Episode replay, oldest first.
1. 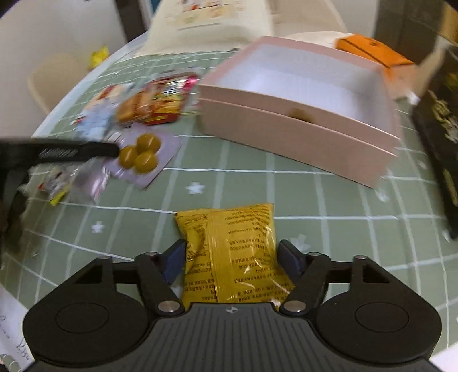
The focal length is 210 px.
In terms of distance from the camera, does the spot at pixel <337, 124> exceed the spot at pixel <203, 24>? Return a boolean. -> false
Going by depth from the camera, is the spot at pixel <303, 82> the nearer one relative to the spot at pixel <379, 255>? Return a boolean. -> false
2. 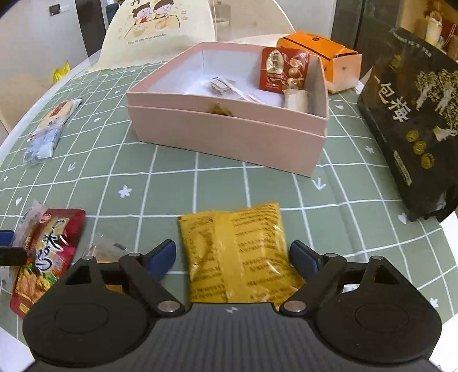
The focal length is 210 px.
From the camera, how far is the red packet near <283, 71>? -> 11 inches
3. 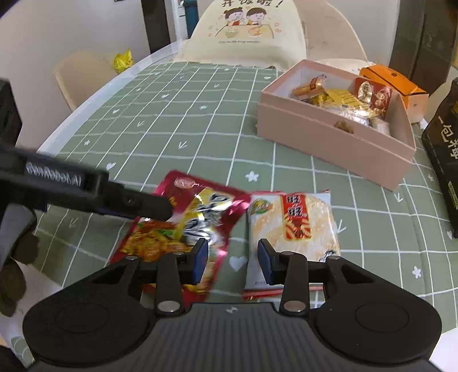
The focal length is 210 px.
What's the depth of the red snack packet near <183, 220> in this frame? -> 7 inches
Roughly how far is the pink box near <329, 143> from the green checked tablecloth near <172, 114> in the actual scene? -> 10 inches
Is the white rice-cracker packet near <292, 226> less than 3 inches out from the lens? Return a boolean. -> false
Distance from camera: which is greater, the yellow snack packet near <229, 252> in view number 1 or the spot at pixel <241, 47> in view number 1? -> the spot at pixel <241, 47> in view number 1
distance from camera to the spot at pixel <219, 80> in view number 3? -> 16 inches
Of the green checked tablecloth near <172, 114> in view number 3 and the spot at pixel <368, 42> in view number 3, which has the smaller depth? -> the green checked tablecloth near <172, 114> in view number 3
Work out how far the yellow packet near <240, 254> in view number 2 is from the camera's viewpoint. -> 5 inches
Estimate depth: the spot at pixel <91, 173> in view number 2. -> 8 inches
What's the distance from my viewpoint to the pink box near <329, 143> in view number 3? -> 9 inches
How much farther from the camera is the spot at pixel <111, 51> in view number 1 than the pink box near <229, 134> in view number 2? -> 69 inches
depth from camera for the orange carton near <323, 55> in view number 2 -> 11 inches
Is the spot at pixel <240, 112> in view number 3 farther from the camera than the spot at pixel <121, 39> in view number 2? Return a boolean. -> false
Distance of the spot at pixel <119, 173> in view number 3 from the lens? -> 10 inches
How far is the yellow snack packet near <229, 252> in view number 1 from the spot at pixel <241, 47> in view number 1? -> 17 inches
